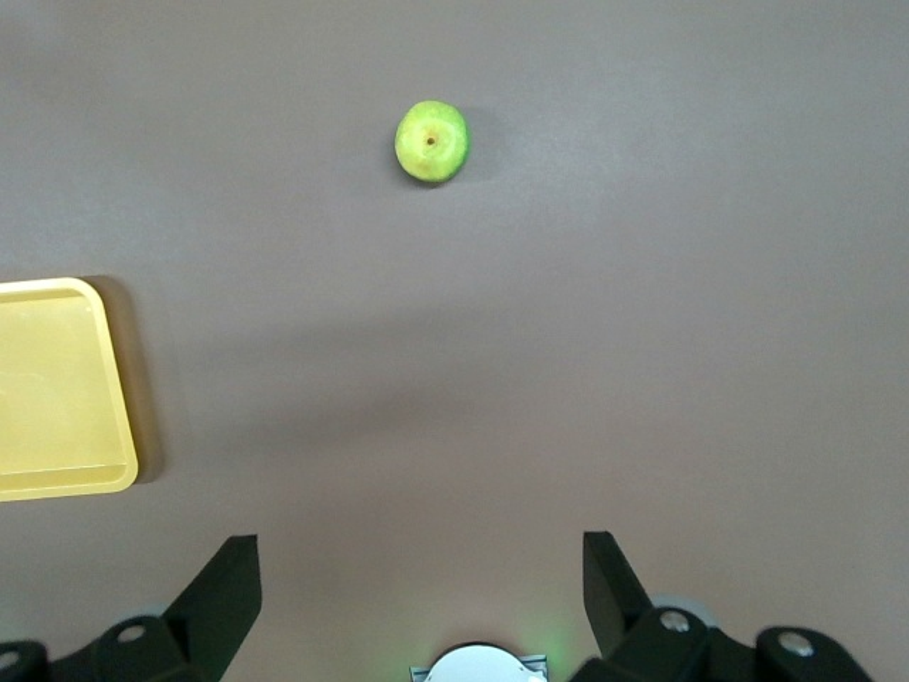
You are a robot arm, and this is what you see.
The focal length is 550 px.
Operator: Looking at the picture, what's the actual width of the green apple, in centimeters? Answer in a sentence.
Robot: Side to side, the width of the green apple is about 7.4 cm.
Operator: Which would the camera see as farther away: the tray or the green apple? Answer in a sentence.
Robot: Seen from the camera, of the tray and the green apple the further one is the tray.
